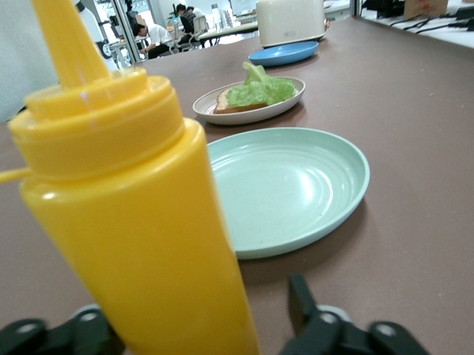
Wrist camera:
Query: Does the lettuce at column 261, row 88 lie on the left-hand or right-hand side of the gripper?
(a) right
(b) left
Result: (a) right
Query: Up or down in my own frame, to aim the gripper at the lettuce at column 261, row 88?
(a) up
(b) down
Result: (a) up
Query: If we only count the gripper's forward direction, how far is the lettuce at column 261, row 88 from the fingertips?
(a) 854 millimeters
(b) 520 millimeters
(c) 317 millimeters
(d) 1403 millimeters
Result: (c) 317 millimeters
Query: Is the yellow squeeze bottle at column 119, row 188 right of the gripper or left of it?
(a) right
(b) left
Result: (b) left
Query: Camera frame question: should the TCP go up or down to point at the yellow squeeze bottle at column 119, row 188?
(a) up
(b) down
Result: (a) up
